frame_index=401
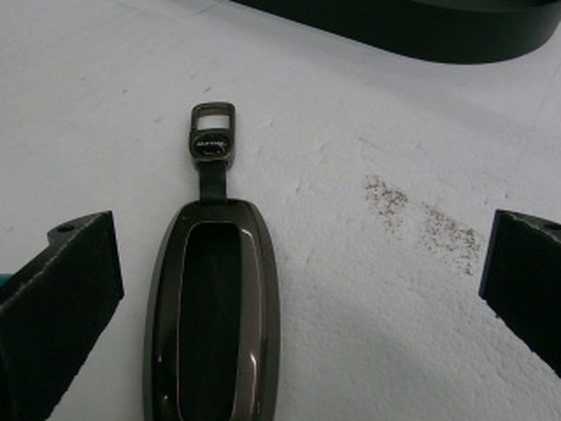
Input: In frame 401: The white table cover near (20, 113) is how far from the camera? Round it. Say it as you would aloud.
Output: eighteen centimetres
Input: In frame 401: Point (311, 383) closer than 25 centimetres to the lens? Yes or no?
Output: yes
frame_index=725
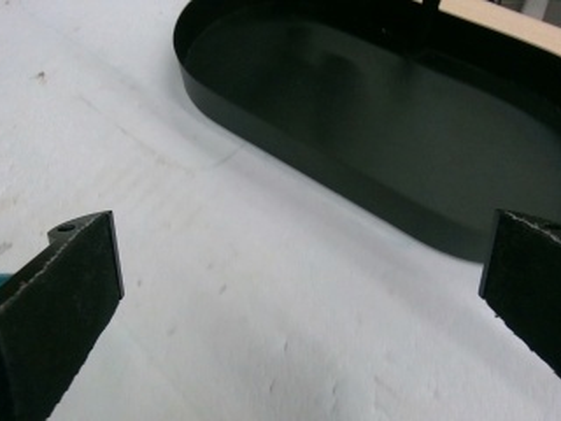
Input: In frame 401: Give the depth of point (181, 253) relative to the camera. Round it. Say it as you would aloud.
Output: twelve centimetres
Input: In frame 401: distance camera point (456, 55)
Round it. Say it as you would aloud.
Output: twenty-one centimetres
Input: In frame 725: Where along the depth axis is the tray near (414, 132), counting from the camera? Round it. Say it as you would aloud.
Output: twenty-five centimetres
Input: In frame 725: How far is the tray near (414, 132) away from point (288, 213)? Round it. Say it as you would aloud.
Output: ten centimetres
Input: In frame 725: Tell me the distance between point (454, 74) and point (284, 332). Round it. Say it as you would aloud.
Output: twenty-two centimetres
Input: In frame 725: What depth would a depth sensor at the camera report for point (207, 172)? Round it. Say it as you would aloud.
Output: twenty-three centimetres
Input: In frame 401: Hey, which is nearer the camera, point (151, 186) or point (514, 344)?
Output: point (514, 344)
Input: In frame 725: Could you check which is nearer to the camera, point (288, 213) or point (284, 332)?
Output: point (284, 332)
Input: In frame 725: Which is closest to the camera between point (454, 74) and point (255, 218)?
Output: point (255, 218)
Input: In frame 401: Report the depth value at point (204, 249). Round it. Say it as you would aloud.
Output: thirteen centimetres
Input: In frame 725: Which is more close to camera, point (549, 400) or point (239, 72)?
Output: point (549, 400)
